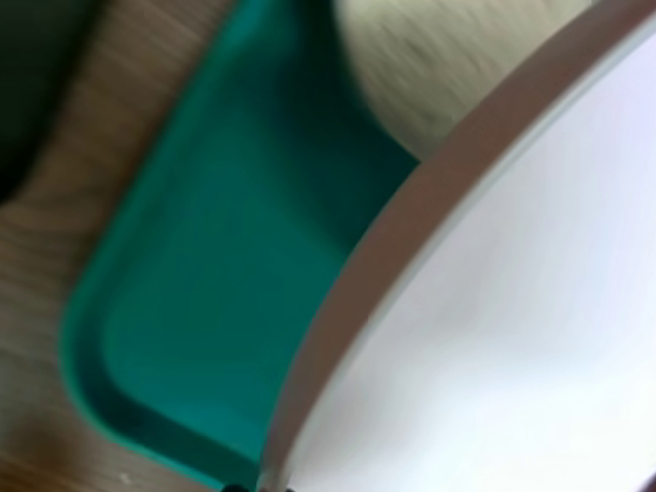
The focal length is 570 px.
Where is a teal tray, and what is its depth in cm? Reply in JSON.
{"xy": [274, 171], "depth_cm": 22.6}
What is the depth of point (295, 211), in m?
0.23
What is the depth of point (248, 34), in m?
0.21
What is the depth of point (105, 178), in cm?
21.6
